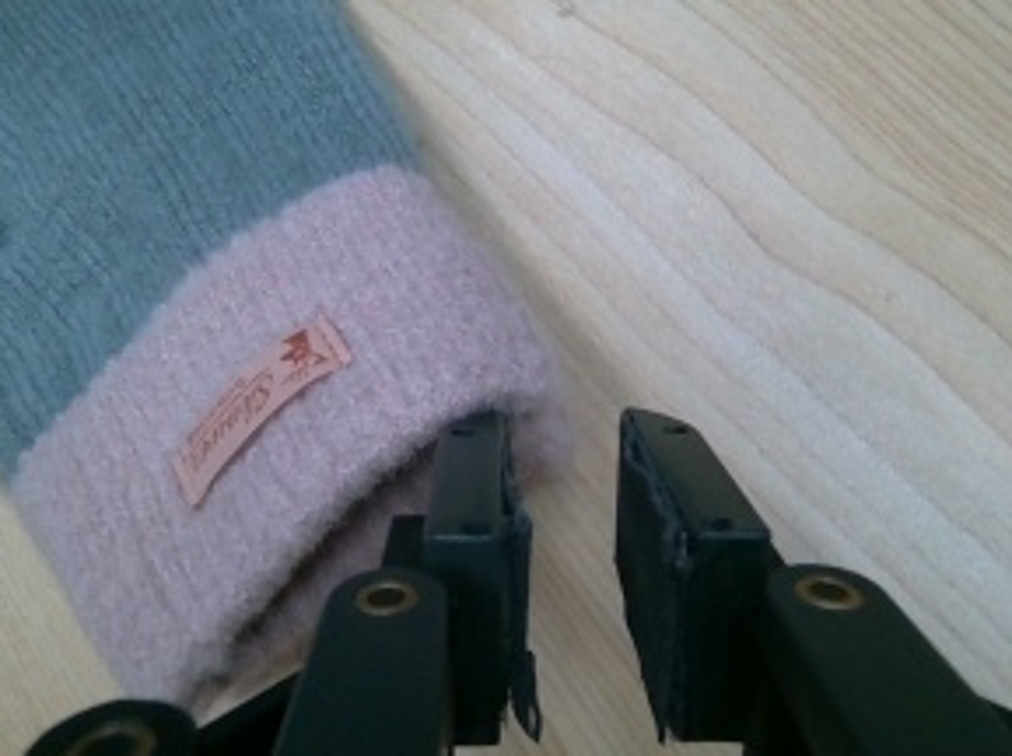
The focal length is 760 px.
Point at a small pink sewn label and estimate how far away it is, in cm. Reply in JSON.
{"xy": [306, 358], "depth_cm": 10.9}
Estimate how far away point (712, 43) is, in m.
0.160
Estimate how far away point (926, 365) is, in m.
0.141
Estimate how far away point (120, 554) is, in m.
0.109
